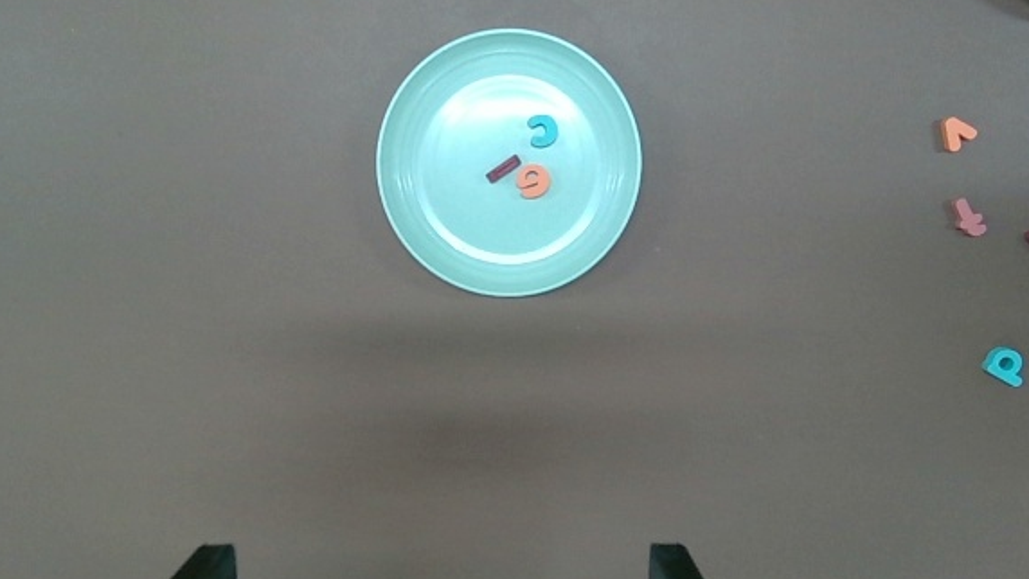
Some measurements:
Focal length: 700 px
estimated width of the green plate at pixel <493, 241>: 7.7 inches
